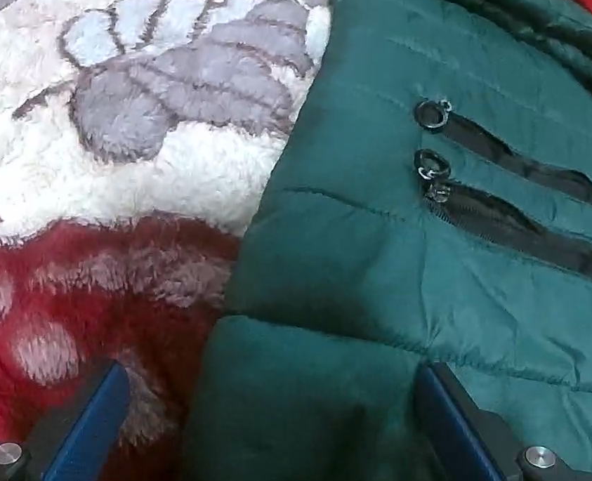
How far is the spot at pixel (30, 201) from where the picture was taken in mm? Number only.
131
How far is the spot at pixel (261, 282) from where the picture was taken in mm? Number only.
114
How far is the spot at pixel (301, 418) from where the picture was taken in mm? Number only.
101
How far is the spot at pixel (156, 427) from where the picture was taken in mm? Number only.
114
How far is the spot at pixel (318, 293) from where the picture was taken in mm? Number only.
115
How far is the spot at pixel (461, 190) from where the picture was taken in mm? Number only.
147
